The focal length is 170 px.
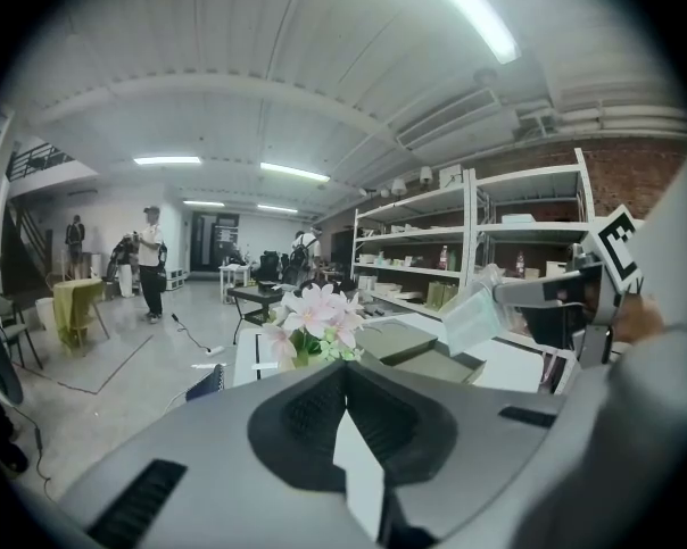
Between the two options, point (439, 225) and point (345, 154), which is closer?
point (439, 225)

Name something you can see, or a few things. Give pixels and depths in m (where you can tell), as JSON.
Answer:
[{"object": "container", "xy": [418, 354], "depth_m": 0.410}, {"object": "package", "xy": [474, 319]}]

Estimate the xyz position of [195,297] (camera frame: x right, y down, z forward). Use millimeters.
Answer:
(-3345, 499, 3142)

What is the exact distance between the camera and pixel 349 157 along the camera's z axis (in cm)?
270.2

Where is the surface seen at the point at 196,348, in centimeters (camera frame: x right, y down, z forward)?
(-167.1, 83.5, 149.7)

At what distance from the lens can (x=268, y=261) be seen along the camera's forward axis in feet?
14.255

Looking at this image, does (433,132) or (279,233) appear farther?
(279,233)

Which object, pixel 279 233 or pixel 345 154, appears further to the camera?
pixel 279 233

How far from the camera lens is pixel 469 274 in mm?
1305

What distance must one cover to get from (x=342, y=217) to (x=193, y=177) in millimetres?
4006

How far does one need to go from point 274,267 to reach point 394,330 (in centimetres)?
444.8

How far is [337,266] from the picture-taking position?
4.227 metres

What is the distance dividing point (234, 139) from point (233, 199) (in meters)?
2.663

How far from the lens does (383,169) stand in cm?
303.0

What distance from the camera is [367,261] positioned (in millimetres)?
2699

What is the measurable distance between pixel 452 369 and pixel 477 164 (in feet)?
8.528

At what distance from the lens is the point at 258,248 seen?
4.944 metres

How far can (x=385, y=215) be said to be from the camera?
265.4 cm
